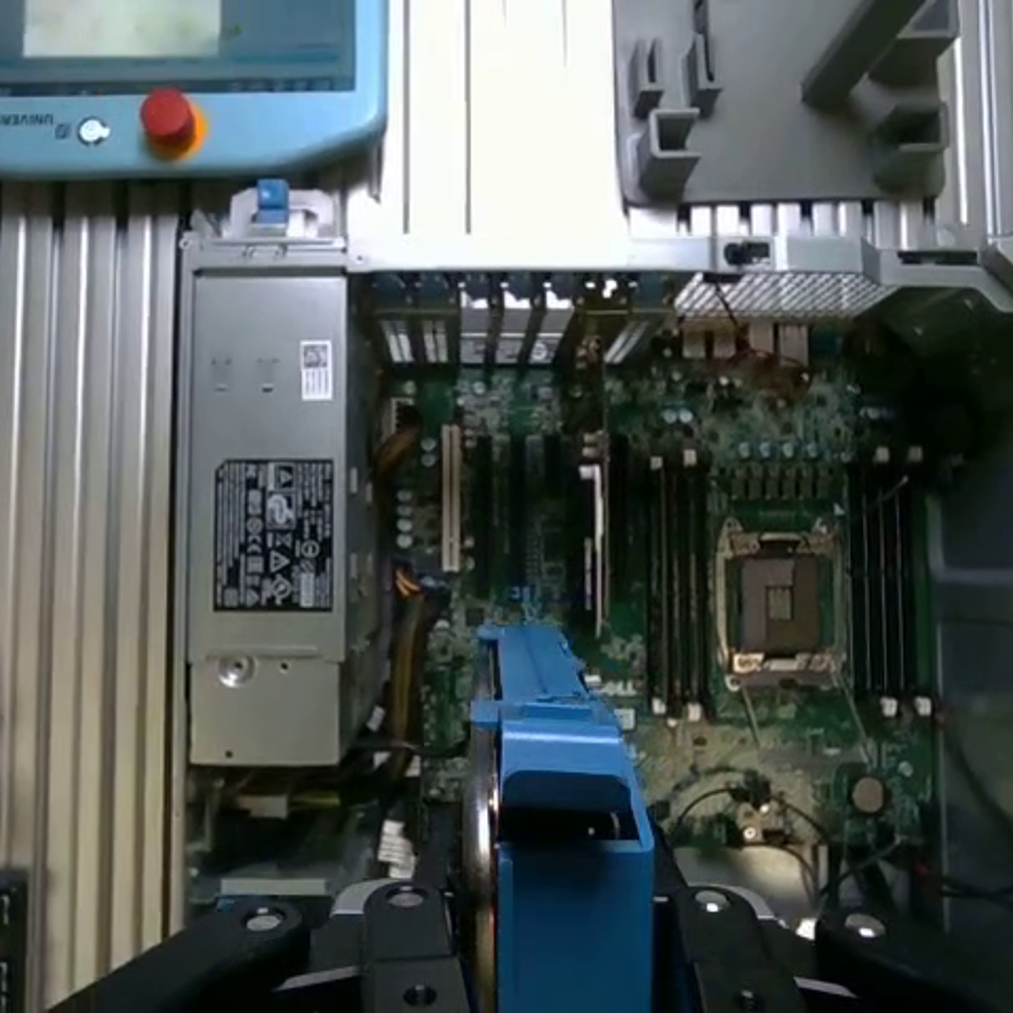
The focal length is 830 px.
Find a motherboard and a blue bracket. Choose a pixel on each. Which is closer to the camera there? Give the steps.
Motherboard: at (703, 505), depth ≈ 49.9 cm
Blue bracket: at (577, 895), depth ≈ 9.9 cm
Depths: 9.9 < 49.9
Closer to the camera: blue bracket
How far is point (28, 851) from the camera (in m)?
0.511
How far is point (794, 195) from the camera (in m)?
0.529
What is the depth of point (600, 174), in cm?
53.1
